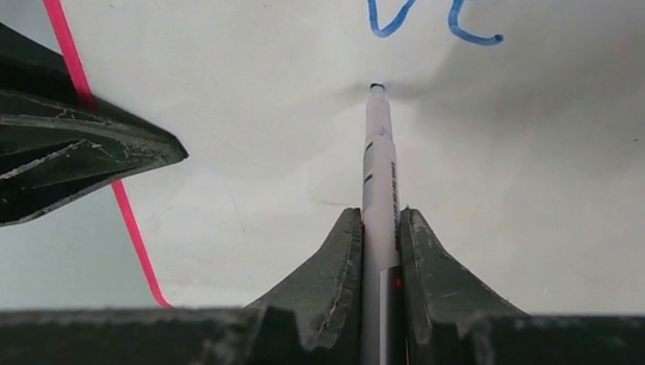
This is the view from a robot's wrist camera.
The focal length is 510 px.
Camera-to-spot at <69, 32> range? I need it in millimetres. Tell me briefly. Looks like 197 millimetres.
Say which is nearer to the lens: the spot at <16, 56> or the spot at <382, 304>. Answer in a sentence. The spot at <382, 304> is closer to the camera.
Distance of the spot at <166, 81> from camera < 500 millimetres? Return a boolean. True
